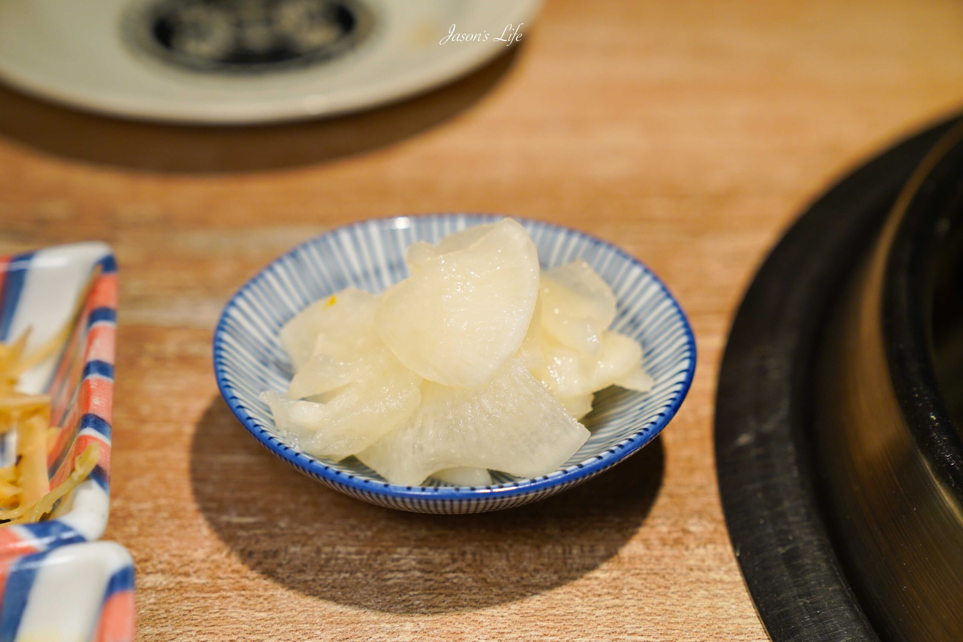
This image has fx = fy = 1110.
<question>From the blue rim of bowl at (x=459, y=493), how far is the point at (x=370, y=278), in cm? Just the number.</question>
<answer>9.1</answer>
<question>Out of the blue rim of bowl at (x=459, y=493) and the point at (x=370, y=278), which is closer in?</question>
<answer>blue rim of bowl at (x=459, y=493)</answer>
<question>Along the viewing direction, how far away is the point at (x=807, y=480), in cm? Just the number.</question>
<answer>25.6</answer>
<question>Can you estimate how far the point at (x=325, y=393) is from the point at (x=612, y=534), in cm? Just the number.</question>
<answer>7.3</answer>
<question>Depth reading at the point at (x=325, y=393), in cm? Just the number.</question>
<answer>25.0</answer>
